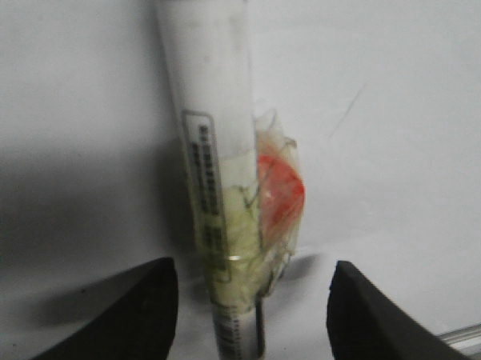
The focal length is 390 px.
To line the gripper up with the whiteboard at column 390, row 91 in its own frame, it must move 5.5 cm up.
The gripper's remaining advance to be level with the whiteboard is 1.1 cm.
To center on the whiteboard, the arm must translate right.
